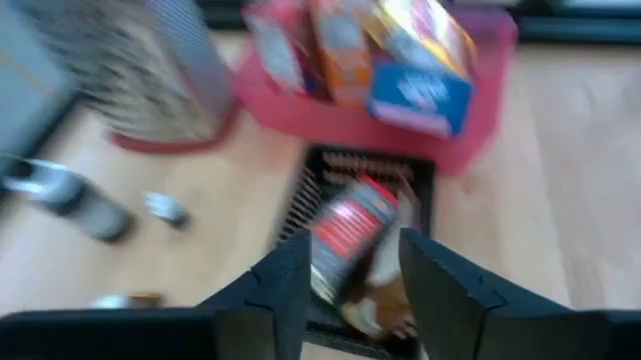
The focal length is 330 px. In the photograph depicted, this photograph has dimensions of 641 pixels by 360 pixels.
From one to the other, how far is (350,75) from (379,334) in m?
0.229

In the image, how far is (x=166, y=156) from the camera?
35.7 centimetres

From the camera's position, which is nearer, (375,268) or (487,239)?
(375,268)

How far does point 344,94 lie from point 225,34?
0.248m

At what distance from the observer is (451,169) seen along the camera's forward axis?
0.981ft

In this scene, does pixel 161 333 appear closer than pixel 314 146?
Yes

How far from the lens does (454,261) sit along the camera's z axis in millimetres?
79

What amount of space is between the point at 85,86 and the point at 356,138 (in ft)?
0.854

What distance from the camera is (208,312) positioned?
0.037 m

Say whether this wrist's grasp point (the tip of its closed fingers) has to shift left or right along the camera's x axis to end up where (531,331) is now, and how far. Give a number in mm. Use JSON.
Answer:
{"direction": "right", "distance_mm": 20}

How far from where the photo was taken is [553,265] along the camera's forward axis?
0.263m

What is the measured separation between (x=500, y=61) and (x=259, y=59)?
23.5 centimetres

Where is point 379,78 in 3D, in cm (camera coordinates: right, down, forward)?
(4.1, -7.7, 23.9)

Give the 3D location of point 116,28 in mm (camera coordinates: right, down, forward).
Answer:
(-160, -120, 248)

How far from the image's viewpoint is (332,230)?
0.222 metres

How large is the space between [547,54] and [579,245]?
0.837 ft

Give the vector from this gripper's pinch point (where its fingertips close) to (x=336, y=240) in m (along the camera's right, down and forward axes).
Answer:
(-0.002, 0.019, 0.108)

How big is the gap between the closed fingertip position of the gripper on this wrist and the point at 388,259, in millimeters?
108

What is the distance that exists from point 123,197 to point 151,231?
2.25 inches

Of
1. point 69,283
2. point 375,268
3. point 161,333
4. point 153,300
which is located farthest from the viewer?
point 69,283

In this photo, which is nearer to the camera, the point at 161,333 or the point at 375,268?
the point at 161,333

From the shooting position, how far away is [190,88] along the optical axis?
30.3 centimetres

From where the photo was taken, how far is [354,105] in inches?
13.44

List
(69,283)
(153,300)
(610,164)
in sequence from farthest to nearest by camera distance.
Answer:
1. (610,164)
2. (69,283)
3. (153,300)

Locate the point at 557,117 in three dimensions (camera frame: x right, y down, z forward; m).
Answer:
(0.252, -0.071, 0.345)

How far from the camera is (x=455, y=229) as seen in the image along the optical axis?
286 millimetres

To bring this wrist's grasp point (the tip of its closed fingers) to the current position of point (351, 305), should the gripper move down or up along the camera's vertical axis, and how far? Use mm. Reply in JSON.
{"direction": "down", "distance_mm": 59}
